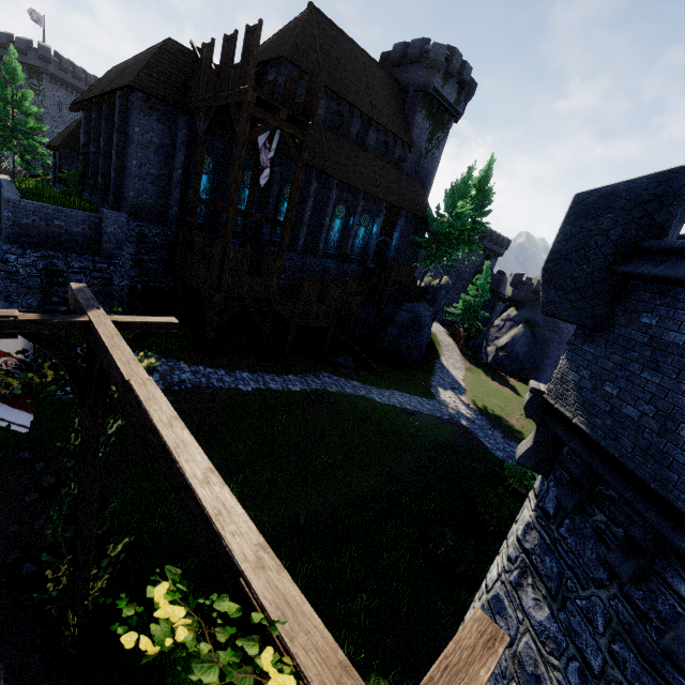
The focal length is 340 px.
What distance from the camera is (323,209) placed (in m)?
26.1

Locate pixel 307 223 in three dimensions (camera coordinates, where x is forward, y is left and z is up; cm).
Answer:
(2506, 255, 873)

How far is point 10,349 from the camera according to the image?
524 centimetres

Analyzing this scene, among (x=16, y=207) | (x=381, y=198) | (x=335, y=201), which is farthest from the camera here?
(x=381, y=198)

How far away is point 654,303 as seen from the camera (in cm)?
418

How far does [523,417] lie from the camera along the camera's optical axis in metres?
28.7

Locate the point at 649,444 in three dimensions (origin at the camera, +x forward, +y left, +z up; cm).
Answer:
(380, -341, -114)

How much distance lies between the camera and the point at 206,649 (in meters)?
1.77

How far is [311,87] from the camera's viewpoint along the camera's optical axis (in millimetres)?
15195

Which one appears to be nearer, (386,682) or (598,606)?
(598,606)

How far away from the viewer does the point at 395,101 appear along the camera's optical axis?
32.3 meters

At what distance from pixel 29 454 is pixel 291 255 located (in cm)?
1900

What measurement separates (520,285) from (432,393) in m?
26.2

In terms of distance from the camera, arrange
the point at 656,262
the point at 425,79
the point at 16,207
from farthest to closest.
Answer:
the point at 425,79 > the point at 16,207 > the point at 656,262

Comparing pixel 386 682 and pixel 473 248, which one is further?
pixel 473 248

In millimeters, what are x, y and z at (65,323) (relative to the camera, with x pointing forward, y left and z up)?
(5047, 4077, 276)

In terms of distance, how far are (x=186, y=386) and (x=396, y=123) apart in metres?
30.6

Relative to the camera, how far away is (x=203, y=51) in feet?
50.9

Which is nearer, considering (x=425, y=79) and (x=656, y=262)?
(x=656, y=262)

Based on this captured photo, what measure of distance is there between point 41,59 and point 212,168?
5262 centimetres

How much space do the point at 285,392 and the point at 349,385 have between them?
5.92 m

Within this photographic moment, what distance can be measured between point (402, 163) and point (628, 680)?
122 feet

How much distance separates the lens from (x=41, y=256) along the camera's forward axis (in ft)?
49.5
